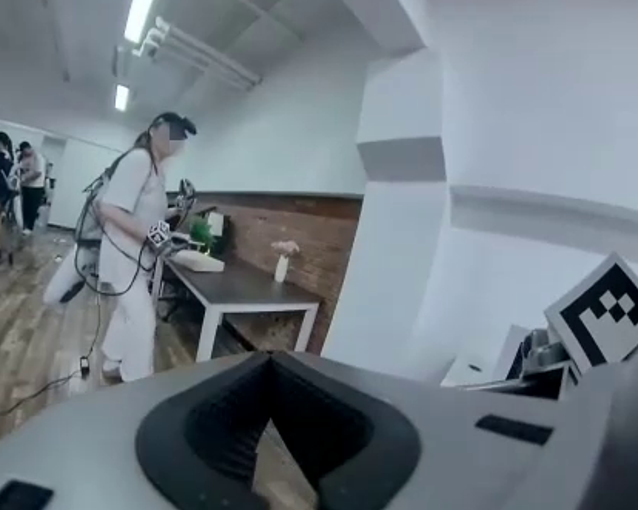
- Estimate how far from the lens the dark table is. Give it in feet.
- 4.0 ft
- distance camera the spot at pixel (x=370, y=285)
Give it in feet.
- 3.7 ft
